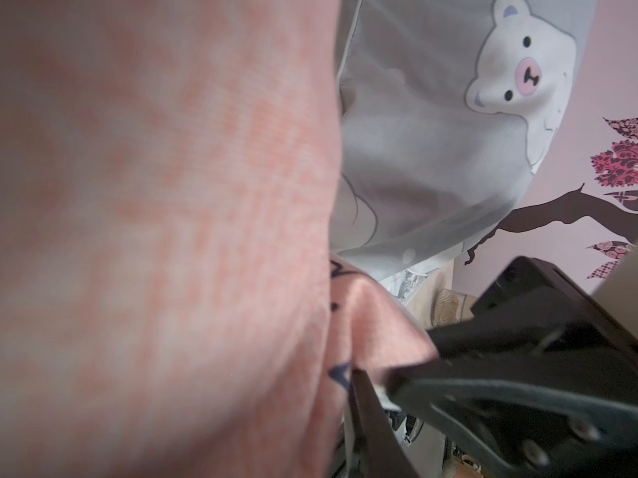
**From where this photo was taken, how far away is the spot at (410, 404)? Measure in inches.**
3.5in

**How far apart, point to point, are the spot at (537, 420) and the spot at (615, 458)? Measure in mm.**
22mm

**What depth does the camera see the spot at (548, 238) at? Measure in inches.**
21.8in

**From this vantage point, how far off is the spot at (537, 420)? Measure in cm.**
9.7cm

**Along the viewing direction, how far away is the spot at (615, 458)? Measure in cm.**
8.8cm

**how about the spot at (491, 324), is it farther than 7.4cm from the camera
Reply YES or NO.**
YES

